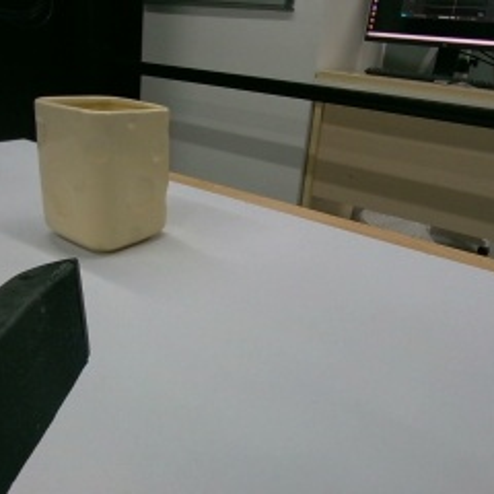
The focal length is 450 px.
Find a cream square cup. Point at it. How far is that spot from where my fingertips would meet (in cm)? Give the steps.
Where the fingertips would meet: pixel (289, 273), depth ≈ 11.2 cm
Cream square cup: pixel (101, 132), depth ≈ 30.8 cm
Ahead = object depth - fingertip depth = 30.8 - 11.2 = 19.6 cm
Right of the fingertips ≈ -11.4 cm
Down from the fingertips ≈ -8.5 cm
Total distance = √(ahead² + right² + down²) = √(19.6² + (-11.4)² + (-8.5)²) = 24.2 cm
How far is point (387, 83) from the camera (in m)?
1.35
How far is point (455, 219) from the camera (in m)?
1.40
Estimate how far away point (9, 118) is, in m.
1.04
